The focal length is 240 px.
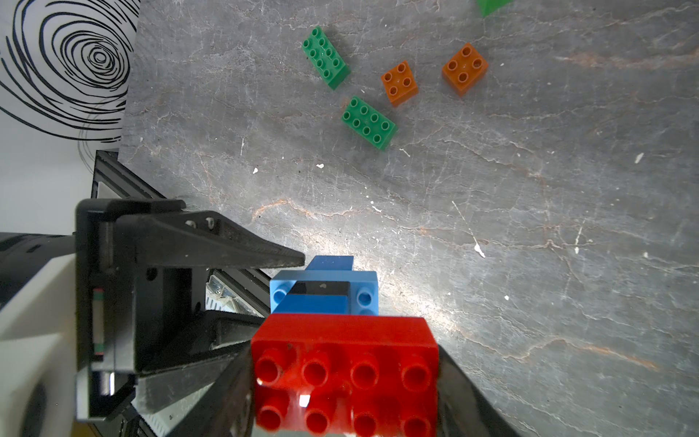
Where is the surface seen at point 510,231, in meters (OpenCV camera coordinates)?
(0.181, 0.014, 0.262)

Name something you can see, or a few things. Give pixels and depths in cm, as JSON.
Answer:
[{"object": "red brick", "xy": [344, 374], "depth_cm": 8.1}]

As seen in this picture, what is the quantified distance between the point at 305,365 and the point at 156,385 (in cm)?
9.0

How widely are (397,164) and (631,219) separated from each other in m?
0.221

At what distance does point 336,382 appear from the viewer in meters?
0.081

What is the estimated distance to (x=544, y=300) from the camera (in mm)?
257

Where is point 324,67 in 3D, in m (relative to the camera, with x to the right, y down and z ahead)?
(-0.022, -0.176, 0.306)

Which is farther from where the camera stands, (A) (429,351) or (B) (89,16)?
(B) (89,16)

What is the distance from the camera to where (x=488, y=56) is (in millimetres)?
256

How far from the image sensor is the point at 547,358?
0.853ft

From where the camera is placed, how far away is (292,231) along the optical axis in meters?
0.371

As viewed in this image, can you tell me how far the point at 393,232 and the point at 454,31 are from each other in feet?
0.718

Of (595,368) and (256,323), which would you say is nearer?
(256,323)

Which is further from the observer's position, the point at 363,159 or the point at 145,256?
the point at 363,159

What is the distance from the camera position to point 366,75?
307mm

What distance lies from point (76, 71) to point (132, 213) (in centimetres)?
59.9

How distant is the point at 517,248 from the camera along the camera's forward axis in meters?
0.262

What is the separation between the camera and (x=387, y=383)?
3.15 inches
